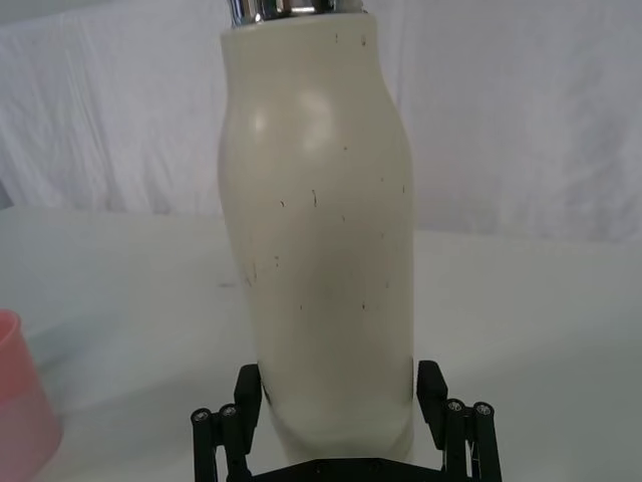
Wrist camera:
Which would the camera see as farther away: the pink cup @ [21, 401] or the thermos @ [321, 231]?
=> the pink cup
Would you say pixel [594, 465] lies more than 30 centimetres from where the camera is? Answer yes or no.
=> no
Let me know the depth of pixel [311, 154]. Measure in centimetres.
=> about 10.3 centimetres
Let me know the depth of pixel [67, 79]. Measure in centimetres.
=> about 65.9 centimetres
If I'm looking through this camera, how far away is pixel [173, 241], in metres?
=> about 0.538 metres
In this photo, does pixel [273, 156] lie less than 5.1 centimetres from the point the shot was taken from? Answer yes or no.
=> no
